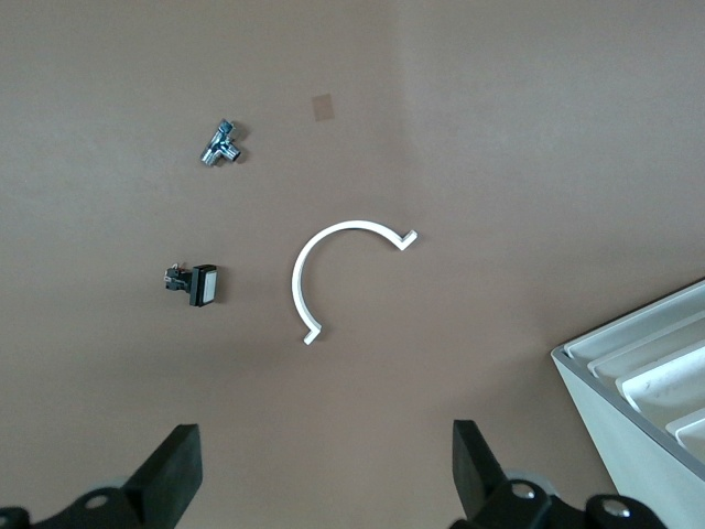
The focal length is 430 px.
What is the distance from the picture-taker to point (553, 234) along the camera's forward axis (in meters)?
0.54

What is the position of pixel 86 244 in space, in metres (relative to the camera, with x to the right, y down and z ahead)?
(-0.355, -0.033, 0.558)

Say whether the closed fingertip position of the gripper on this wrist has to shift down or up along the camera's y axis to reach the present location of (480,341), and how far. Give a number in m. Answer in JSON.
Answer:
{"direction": "down", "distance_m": 0.033}

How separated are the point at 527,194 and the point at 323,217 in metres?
0.26

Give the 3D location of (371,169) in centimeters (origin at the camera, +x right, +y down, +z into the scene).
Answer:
(2.0, -12.5, 53.4)

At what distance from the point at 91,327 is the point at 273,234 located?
0.931ft

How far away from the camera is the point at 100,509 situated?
0.10 meters

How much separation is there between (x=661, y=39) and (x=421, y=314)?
43.5 cm

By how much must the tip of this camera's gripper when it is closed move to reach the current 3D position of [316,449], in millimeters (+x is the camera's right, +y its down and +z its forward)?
(-45, 190, 434)

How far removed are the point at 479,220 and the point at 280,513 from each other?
49.9 centimetres

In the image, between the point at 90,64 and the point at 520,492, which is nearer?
the point at 520,492

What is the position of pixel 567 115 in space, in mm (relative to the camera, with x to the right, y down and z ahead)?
(259, -188, 518)

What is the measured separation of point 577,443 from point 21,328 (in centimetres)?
78.2

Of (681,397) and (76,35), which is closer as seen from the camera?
(681,397)

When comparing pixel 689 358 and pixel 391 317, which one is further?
pixel 391 317

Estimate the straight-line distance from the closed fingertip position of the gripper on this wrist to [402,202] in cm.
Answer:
40.9

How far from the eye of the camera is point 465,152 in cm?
52.8

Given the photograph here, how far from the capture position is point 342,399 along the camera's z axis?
0.58 meters

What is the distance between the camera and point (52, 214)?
1.811 feet

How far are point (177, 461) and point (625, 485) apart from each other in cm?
59.3

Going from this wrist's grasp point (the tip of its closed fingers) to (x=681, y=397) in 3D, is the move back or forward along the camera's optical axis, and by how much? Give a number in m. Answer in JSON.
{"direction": "forward", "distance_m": 0.241}

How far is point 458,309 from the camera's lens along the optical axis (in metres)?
0.56

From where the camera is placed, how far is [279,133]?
52.9cm

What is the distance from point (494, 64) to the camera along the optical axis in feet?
1.67

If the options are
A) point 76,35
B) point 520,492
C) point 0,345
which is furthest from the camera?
point 0,345

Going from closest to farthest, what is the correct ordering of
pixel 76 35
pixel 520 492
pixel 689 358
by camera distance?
pixel 520 492 < pixel 689 358 < pixel 76 35

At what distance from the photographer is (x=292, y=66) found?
51.5cm
